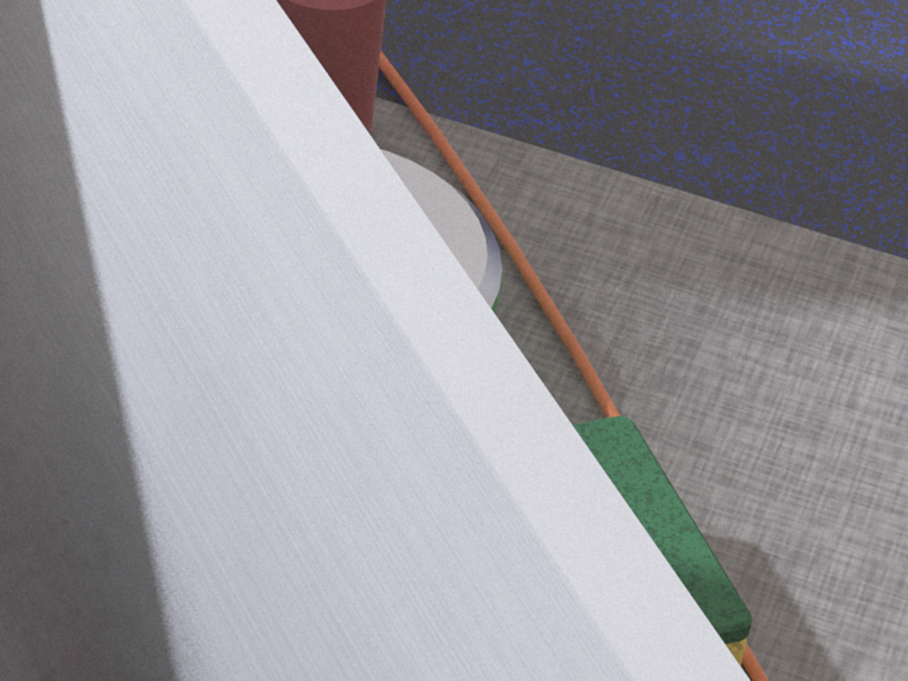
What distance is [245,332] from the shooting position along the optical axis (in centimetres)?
47.0

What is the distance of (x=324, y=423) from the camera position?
1.464ft

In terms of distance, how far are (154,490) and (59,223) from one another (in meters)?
0.06

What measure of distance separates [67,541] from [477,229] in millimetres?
163

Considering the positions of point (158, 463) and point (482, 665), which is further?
point (158, 463)

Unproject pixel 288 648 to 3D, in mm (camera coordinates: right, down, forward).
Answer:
(-27, 50, 485)

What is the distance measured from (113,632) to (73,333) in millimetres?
62

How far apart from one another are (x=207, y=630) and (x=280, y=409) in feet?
0.24

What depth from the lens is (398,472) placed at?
42.3cm

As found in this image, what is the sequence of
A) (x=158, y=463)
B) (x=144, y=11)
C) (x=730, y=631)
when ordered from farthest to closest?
(x=730, y=631) → (x=158, y=463) → (x=144, y=11)

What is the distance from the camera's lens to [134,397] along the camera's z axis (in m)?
0.53

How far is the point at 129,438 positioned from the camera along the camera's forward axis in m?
0.54

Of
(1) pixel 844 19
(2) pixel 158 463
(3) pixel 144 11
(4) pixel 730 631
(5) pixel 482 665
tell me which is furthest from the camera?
(1) pixel 844 19

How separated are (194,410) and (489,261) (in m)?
0.22

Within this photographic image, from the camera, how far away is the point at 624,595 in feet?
1.24

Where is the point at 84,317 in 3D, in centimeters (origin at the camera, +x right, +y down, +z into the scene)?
(-6.8, -0.4, 54.9)

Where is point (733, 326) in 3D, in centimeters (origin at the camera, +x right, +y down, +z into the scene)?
(7.1, -0.3, 75.6)

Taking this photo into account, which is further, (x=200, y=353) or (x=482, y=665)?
(x=200, y=353)

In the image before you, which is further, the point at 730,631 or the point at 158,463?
the point at 730,631

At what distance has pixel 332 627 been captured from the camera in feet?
1.52

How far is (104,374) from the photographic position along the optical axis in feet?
1.79

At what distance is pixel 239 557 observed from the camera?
497mm

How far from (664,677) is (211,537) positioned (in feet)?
0.51
